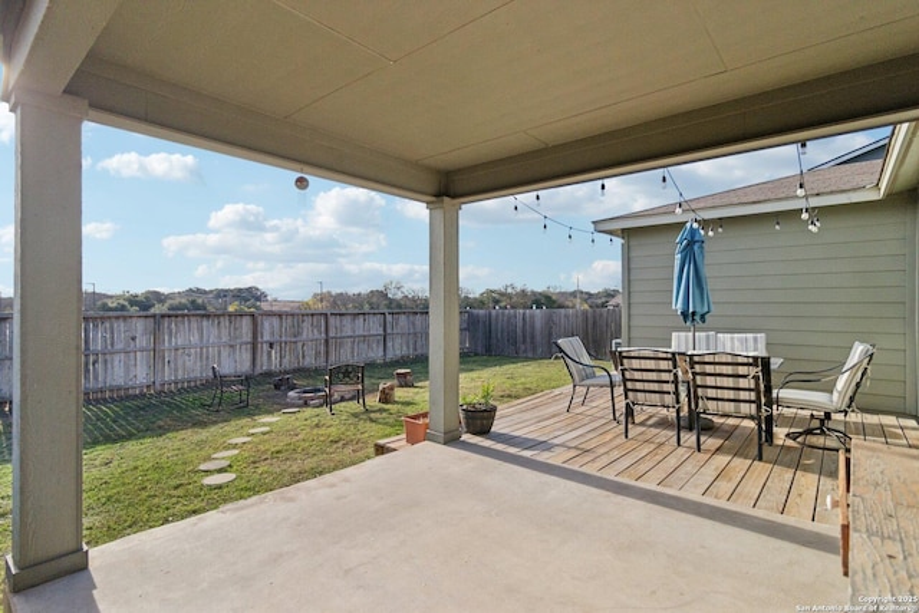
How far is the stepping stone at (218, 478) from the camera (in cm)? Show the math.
Opposite edges: (201, 482), (236, 477)
Real span ≈ 30.1 cm
Apparent span = √((236 − 201)² + (482 − 477)²) = 35 px
Focal length ≈ 450 px
Distance from the camera = focal length × real span ÷ apparent span = 450 × 30.1 ÷ 35 = 387.0 cm
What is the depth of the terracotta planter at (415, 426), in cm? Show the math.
Opposite edges: (415, 413), (415, 444)
Real span ≈ 30.4 cm
Apparent span = 444 − 413 = 31 px
Distance from the camera = focal length × real span ÷ apparent span = 450 × 30.4 ÷ 31 = 441.3 cm
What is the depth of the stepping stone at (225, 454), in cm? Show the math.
Opposite edges: (210, 456), (239, 451)
Real span ≈ 29.6 cm
Apparent span = √((239 − 210)² + (456 − 451)²) = 29 px
Distance from the camera = focal length × real span ÷ apparent span = 450 × 29.6 ÷ 29 = 459.3 cm
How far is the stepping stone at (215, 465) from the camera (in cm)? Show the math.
Opposite edges: (197, 467), (230, 463)
Real span ≈ 30.5 cm
Apparent span = √((230 − 197)² + (467 − 463)²) = 33 px
Distance from the camera = focal length × real span ÷ apparent span = 450 × 30.5 ÷ 33 = 415.9 cm
